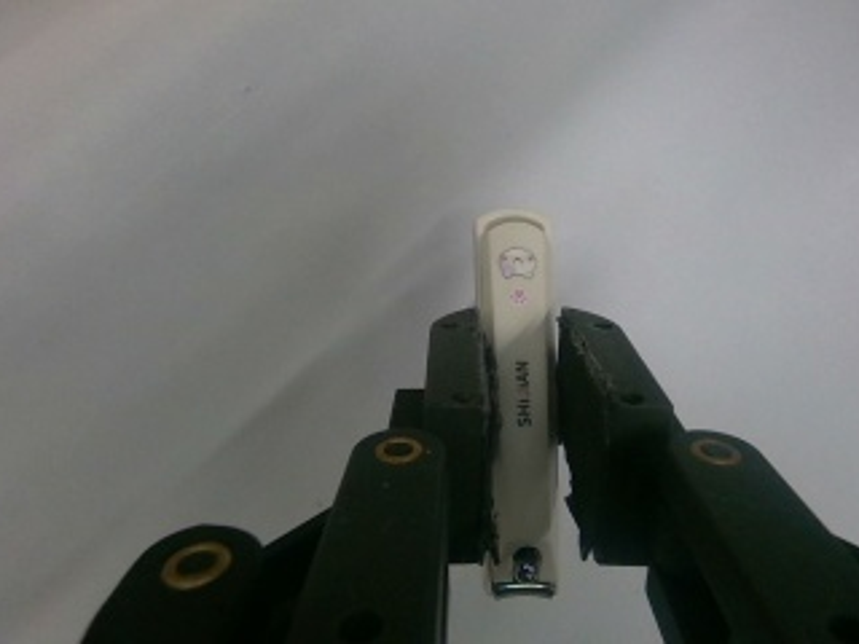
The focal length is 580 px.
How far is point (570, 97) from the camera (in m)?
0.164
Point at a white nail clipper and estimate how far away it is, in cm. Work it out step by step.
Pixel: (511, 232)
Edge pixels: (511, 212), (525, 593)
Size in the image = √((525 − 511)² + (593 − 212)²) = 381 px
Actual size ≈ 5.7 cm
Distance = focal length × actual size / size in the image = 580 × 5.7 / 381 = 8.7 cm
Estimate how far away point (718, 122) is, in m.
0.168
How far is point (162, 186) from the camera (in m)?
0.144
